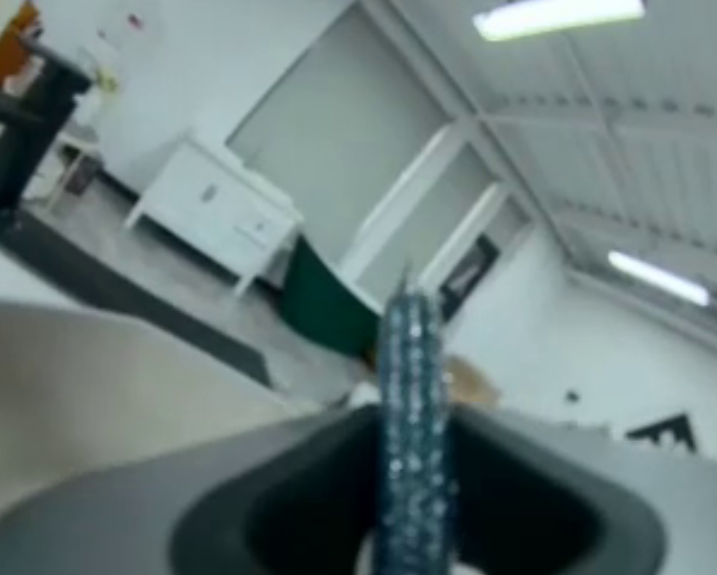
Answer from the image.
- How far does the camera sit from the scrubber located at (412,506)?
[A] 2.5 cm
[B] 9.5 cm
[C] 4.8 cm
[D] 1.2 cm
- [B]
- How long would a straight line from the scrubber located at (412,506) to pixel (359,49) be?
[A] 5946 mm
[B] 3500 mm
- [B]
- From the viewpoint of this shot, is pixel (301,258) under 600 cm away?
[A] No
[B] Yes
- [B]
